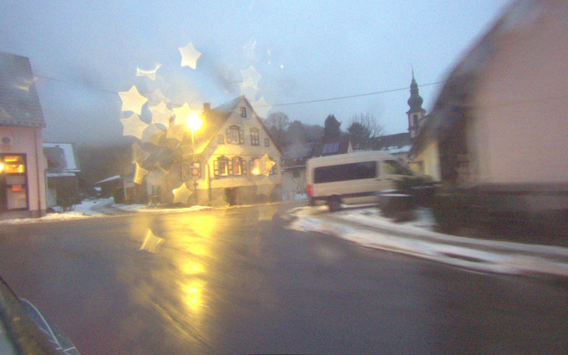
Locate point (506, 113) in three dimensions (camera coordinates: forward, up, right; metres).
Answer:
(6.57, 1.37, 5.05)

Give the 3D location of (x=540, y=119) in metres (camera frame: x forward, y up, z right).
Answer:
(6.35, 1.20, 5.60)

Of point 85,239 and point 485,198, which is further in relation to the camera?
point 85,239

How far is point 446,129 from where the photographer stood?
1256 centimetres

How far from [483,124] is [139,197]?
1376 inches

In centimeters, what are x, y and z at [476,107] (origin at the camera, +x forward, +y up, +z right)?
(741, 168, 494)

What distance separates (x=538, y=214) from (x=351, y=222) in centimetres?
510

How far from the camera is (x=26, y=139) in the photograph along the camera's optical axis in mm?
16078

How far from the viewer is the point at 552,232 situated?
5.75m

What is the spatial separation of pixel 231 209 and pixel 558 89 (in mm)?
19703

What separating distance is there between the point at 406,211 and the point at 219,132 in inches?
748

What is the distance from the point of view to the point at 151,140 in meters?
41.2

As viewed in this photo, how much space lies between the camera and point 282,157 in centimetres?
3042

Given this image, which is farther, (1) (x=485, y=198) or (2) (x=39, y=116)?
(2) (x=39, y=116)

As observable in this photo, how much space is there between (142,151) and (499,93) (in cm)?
4074

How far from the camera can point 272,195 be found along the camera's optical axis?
2910cm

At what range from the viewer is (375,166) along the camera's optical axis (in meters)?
13.4

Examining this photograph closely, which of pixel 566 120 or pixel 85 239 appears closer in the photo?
pixel 566 120

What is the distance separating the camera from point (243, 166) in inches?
1050

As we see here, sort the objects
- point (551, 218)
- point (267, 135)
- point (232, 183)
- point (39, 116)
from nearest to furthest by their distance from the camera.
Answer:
1. point (551, 218)
2. point (39, 116)
3. point (232, 183)
4. point (267, 135)

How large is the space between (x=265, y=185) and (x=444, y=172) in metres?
17.4

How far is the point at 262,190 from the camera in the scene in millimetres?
28099

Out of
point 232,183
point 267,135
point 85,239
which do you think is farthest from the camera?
point 267,135
